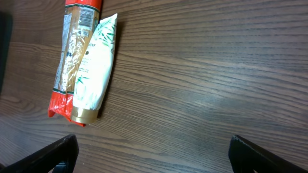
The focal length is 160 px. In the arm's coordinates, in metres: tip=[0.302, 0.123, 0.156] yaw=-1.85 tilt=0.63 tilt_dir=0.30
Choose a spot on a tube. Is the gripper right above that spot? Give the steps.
Tube: pixel (94, 67)
Spot straight below the gripper: (192, 116)
Offset right in the image ≈ -0.173 m
Offset up in the image ≈ 0.085 m
Image right, in the arm's axes = (cos(yaw), sin(yaw)) = (cos(-1.85), sin(-1.85)) = (-0.276, -0.961)
Image up, in the arm's axes = (-sin(yaw), cos(yaw)) = (0.961, -0.276)
Move = offset right × image right + offset up × image up = -0.173 × (-0.276, -0.961) + 0.085 × (0.961, -0.276) = (0.129, 0.143) m
Target = tip + move = (0.302, 0.123) + (0.129, 0.143) = (0.431, 0.266) m
Distance to move = √(0.129² + 0.143²) = 0.193 m
Lined up (within 0.02 m)? 0.193 ≥ 0.02, so no
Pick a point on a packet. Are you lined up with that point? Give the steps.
Packet: pixel (72, 53)
Spot straight below the gripper: (192, 116)
Offset right in the image ≈ -0.228 m
Offset up in the image ≈ 0.118 m
Image right, in the arm's axes = (cos(yaw), sin(yaw)) = (cos(-1.85), sin(-1.85)) = (-0.276, -0.961)
Image up, in the arm's axes = (-sin(yaw), cos(yaw)) = (0.961, -0.276)
Move = offset right × image right + offset up × image up = -0.228 × (-0.276, -0.961) + 0.118 × (0.961, -0.276) = (0.176, 0.187) m
Target = tip + move = (0.302, 0.123) + (0.176, 0.187) = (0.478, 0.310) m
Distance to move = √(0.176² + 0.187²) = 0.257 m
Lined up (within 0.02 m)? 0.257 ≥ 0.02, so no
